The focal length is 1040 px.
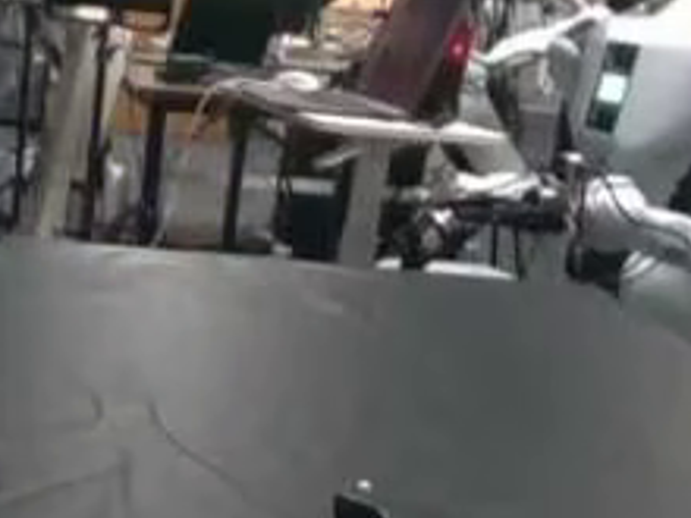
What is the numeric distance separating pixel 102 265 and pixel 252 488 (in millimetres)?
321

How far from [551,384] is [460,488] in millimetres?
178

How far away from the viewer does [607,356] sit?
0.726m

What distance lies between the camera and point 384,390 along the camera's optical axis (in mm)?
598

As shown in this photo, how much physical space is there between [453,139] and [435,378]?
1.240m

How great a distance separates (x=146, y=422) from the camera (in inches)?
19.61

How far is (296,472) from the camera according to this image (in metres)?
0.481

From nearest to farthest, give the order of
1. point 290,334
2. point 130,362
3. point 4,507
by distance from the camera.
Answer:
point 4,507 → point 130,362 → point 290,334

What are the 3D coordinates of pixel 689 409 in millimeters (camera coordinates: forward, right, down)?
(658, 192, 88)

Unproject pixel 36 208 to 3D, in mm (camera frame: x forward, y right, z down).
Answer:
(2766, -851, -140)

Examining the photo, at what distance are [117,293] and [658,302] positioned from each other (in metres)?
1.557

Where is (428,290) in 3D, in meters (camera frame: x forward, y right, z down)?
(0.802, 0.057, 0.024)

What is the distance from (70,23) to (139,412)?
2364 mm

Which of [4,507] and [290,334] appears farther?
[290,334]

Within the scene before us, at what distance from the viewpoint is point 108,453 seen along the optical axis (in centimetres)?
46.1

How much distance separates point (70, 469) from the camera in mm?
441

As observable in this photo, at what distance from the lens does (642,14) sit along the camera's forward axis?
2054 millimetres

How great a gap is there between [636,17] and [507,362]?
152.4 centimetres

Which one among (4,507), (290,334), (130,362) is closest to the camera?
(4,507)

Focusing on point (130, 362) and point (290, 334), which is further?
point (290, 334)

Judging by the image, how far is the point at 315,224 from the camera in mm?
4118

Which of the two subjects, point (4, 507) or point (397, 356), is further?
point (397, 356)

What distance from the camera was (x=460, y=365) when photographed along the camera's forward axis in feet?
2.170
